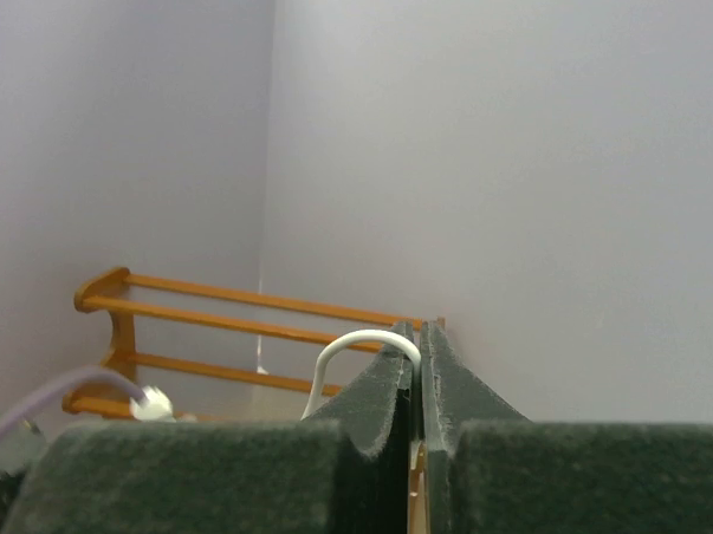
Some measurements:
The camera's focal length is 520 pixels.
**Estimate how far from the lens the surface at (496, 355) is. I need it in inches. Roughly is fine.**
About 28 in.

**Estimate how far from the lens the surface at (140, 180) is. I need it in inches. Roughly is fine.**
About 33 in.

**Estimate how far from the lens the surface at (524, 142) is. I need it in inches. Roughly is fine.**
About 25 in.

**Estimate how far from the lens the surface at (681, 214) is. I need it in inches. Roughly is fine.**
About 20 in.

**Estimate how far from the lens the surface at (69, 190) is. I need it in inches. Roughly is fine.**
About 30 in.

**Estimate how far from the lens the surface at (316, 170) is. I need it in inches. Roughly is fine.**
About 35 in.

